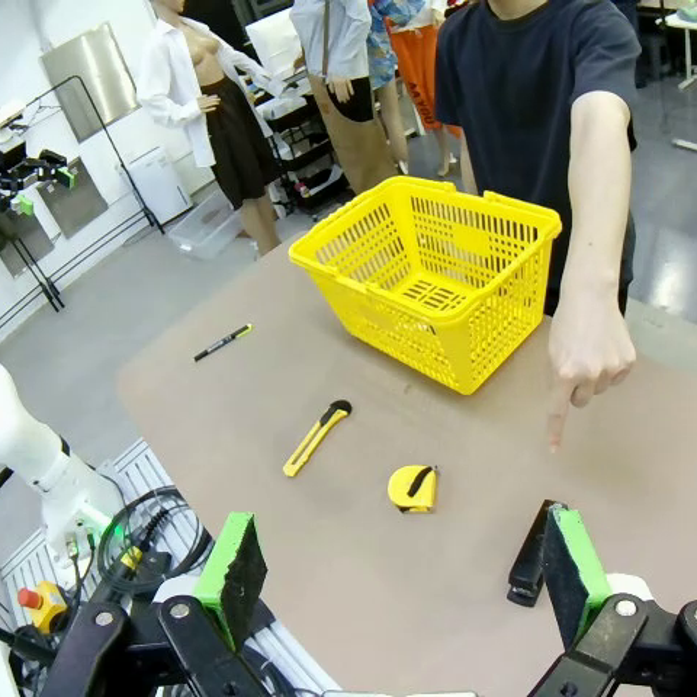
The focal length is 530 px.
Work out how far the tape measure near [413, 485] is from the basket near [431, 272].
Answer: Approximately 44.7 cm.
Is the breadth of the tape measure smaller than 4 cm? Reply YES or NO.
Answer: NO
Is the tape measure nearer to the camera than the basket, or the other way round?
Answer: That's the tape measure.
